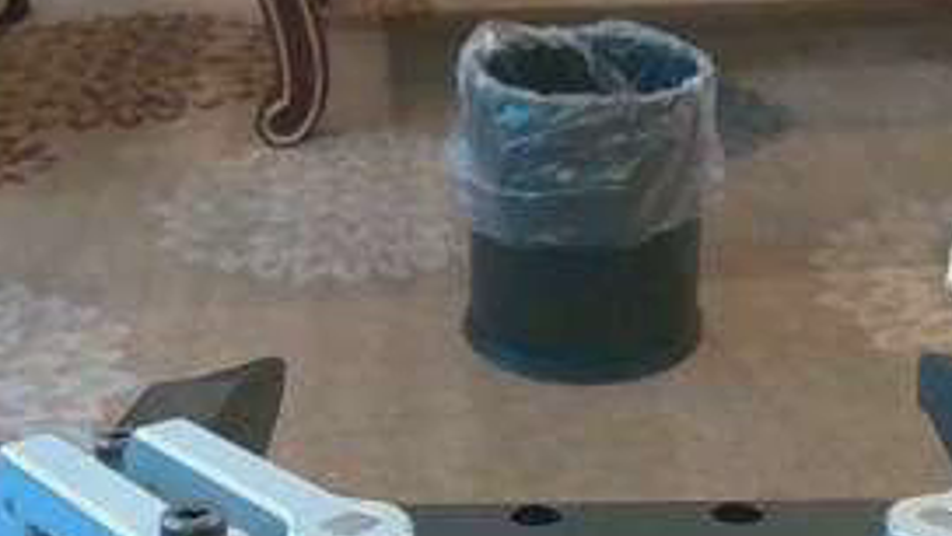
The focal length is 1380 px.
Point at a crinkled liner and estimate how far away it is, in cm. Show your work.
Location: (586, 145)
Edges: (453, 134), (715, 134)
Size in the image = 715 − 453 = 262 px
Physical size ≈ 23.0 cm
Depth = focal length × physical size ÷ size in the image = 1380 × 23.0 ÷ 262 = 121.1 cm
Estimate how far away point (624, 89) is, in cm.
134.0
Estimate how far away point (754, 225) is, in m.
1.56
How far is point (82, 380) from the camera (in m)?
1.23
